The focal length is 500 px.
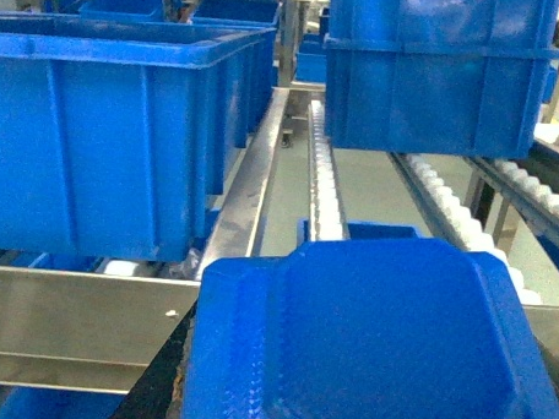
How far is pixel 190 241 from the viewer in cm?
41.2

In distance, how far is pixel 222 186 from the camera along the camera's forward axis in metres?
0.489

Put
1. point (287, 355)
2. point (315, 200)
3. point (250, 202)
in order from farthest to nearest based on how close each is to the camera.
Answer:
point (315, 200)
point (250, 202)
point (287, 355)

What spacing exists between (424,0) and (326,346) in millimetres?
736

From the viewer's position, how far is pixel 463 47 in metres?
0.708

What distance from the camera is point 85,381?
356mm

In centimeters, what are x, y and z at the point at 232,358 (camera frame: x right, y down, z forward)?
(-0.6, 2.0, 6.7)

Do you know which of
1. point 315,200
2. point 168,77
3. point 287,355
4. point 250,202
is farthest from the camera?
point 315,200

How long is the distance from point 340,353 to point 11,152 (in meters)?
0.366

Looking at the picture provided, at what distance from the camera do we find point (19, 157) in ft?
1.195

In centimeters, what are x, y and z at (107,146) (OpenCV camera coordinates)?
(-12.5, -4.6, 36.2)

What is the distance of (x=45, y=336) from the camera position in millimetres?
344

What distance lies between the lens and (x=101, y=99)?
346 mm

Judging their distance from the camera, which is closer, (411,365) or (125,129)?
(411,365)

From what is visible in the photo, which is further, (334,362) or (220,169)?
(220,169)

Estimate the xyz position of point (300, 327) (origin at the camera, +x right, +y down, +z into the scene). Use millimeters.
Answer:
(3, 15, 64)

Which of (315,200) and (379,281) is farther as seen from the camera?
(315,200)

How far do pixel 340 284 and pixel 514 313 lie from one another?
2.6cm

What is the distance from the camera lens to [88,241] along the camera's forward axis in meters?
0.399

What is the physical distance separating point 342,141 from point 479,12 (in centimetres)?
27.2

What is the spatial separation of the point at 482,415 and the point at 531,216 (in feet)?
2.204

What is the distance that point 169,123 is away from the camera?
0.356 m

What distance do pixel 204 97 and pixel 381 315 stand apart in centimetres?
32.8
